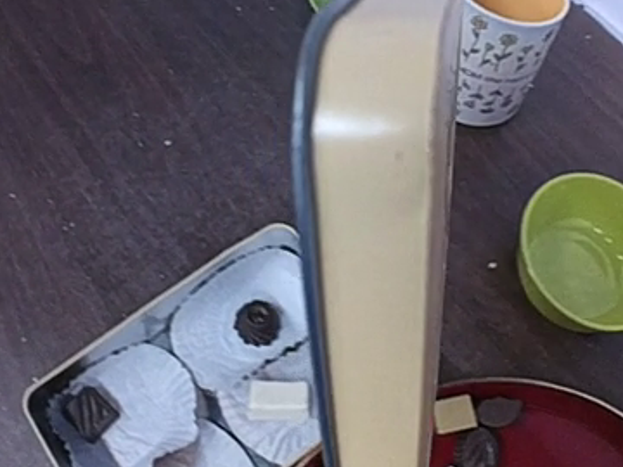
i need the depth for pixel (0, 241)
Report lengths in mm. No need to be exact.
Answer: 386 millimetres
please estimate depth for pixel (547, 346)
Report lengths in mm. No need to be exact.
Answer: 369 millimetres
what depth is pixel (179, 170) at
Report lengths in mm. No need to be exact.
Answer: 418 millimetres
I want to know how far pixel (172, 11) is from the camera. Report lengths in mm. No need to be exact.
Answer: 490 millimetres
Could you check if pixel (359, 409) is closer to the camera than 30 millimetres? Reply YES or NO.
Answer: NO
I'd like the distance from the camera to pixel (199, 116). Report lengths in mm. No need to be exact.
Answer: 439 millimetres
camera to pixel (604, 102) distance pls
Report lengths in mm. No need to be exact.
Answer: 467 millimetres
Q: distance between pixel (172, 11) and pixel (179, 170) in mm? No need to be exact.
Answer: 170 millimetres
